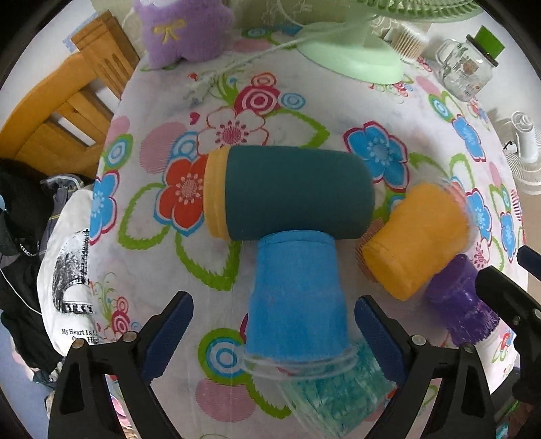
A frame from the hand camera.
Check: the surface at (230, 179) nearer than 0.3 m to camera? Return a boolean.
True

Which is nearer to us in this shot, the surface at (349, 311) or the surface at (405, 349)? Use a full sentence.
Looking at the surface at (349, 311) and the surface at (405, 349), the camera sits closer to the surface at (405, 349).

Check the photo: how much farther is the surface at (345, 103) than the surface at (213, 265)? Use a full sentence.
Along the viewing axis, the surface at (345, 103) lies beyond the surface at (213, 265) by 0.025 m.

